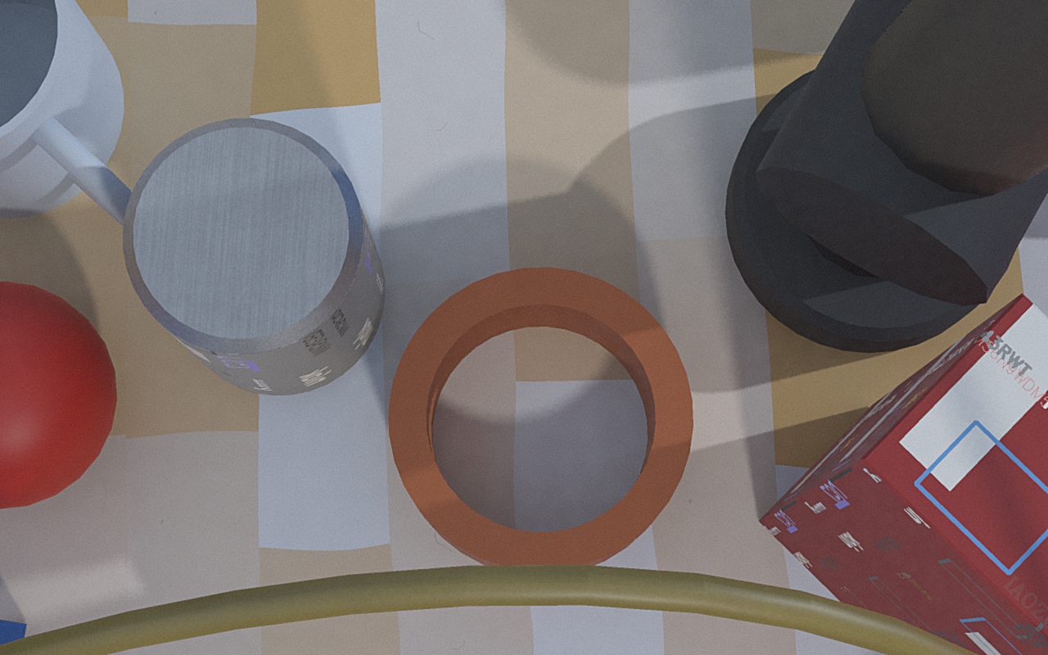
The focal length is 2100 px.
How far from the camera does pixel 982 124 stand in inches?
20.24

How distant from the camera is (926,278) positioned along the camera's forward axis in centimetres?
62.0

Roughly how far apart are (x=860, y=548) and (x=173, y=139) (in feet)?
0.983

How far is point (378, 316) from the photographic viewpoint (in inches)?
28.86

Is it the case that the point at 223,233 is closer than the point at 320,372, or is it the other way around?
the point at 223,233

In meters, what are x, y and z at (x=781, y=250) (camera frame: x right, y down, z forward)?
(0.088, -0.026, 0.716)

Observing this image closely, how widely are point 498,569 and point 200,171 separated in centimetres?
31.7

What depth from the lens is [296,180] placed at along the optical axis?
64.4 cm

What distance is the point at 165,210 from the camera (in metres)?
0.642

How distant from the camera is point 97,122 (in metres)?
0.726

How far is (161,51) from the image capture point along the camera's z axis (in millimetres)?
764

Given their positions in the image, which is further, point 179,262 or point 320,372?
point 320,372

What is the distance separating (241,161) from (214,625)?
299mm

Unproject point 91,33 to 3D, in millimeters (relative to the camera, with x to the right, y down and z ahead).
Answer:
(-147, -100, 713)

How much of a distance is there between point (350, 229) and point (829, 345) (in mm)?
191

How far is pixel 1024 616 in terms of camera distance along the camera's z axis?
50.3 centimetres

